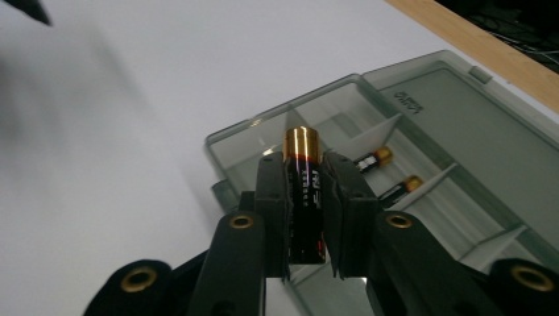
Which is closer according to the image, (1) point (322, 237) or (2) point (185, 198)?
(1) point (322, 237)

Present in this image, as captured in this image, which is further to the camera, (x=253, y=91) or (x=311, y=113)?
(x=253, y=91)

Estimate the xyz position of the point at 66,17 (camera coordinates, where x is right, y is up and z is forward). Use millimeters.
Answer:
(-231, 153, 309)

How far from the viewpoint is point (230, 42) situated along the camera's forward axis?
303 millimetres

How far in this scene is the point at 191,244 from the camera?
0.187m

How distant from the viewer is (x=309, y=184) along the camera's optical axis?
3.55 inches

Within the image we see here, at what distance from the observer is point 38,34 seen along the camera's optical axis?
290 mm

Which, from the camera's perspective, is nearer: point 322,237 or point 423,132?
point 322,237

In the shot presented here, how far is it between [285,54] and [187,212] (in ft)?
0.620

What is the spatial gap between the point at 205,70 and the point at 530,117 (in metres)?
0.306

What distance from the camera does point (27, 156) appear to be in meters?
0.214

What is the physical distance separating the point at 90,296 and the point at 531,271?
0.204 m

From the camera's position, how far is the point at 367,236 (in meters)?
0.071

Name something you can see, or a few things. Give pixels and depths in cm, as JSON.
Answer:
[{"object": "battery", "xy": [302, 191], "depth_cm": 8.9}, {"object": "open box", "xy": [405, 156], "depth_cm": 21.9}]

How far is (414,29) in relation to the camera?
33.5 cm

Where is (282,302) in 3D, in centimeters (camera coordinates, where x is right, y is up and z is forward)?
(0.2, -8.6, 17.1)

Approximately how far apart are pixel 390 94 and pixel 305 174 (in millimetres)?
186

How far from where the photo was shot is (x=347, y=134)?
243 mm
